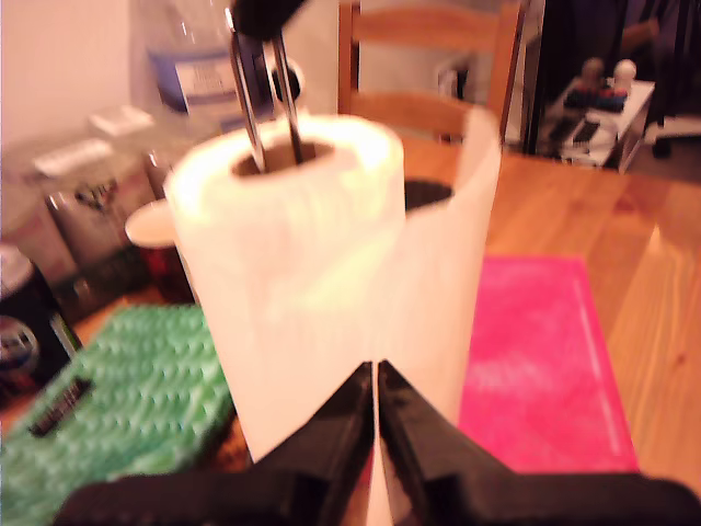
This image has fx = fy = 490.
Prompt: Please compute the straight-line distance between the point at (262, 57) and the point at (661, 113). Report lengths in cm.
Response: Straight line: 244.2 centimetres.

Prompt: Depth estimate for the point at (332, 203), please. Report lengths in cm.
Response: About 17.3 centimetres.

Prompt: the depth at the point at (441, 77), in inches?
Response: Estimated at 52.4 inches.

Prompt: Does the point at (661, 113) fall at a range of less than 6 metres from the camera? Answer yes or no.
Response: yes

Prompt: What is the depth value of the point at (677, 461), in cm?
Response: Its depth is about 32.1 centimetres.

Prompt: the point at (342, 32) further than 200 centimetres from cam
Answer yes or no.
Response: no

